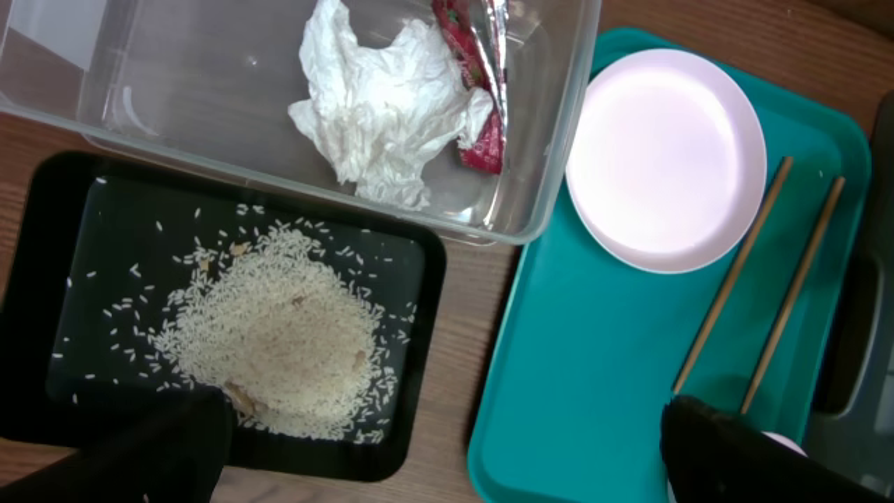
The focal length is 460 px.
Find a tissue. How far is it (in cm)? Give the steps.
Pixel: (389, 109)
Edges: (309, 89), (479, 131)
Size in the image = √((479 − 309)² + (131 − 89)²) = 175 px
Actual size ≈ 12.5 cm
Distance = focal length × actual size / size in the image = 460 × 12.5 / 175 = 32.9 cm
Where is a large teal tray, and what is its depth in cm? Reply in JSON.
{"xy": [604, 319], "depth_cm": 39.1}
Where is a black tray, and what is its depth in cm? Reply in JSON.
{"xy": [60, 236], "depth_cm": 31.1}
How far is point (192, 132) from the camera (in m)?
0.331
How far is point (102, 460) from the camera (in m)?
0.063
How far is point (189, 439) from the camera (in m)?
0.080
